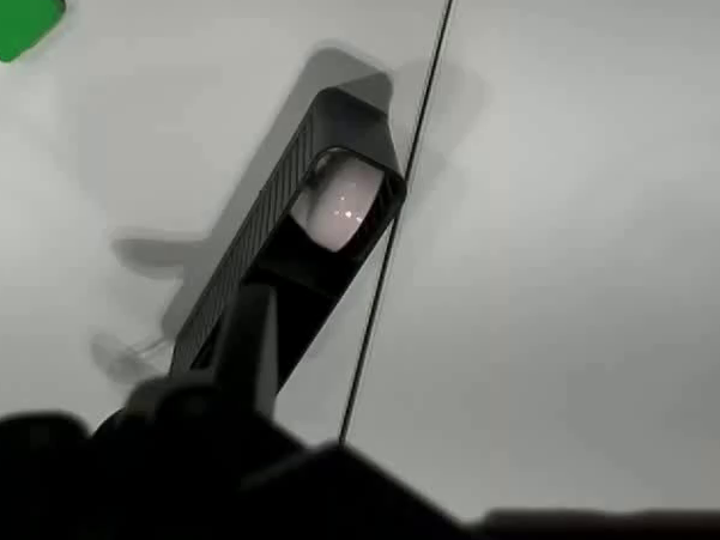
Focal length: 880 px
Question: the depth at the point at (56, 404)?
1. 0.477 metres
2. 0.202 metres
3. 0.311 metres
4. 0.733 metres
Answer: 4

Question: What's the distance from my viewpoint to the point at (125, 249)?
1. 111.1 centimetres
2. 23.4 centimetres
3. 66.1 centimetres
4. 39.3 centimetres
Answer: 3

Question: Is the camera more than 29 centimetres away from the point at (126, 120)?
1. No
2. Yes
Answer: 2

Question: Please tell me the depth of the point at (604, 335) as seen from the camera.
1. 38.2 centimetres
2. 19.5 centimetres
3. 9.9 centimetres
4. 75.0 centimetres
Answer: 4

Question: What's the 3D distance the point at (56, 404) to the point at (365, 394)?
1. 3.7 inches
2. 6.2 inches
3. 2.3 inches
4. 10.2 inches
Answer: 4

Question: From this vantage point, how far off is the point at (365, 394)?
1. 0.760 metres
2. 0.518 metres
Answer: 1

